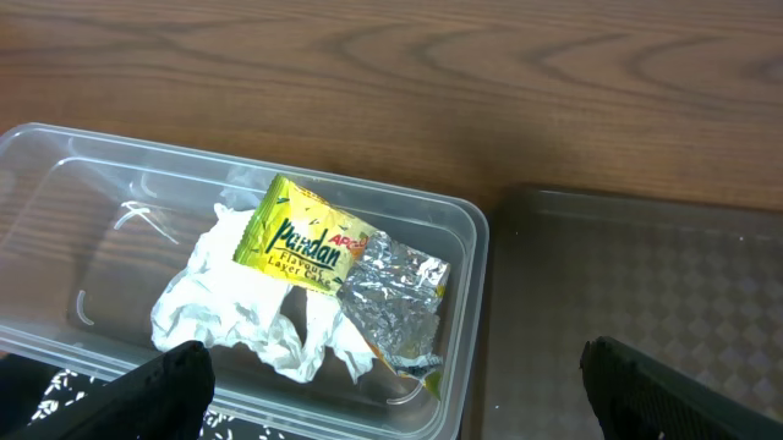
end effector approach offset of the small yellow-green snack packet near (302, 243) = 140 millimeters
the small yellow-green snack packet near (302, 243) left/right from fingers = 55 millimeters left
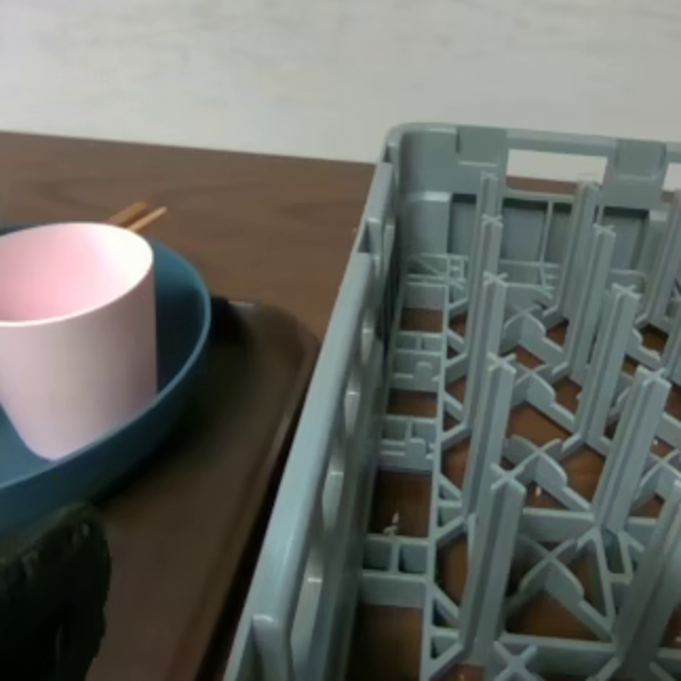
end effector approach offset of the pale-pink cup near (47, 292) = 202 millimeters
the brown tray near (184, 513) left/right from fingers = 99 millimeters left
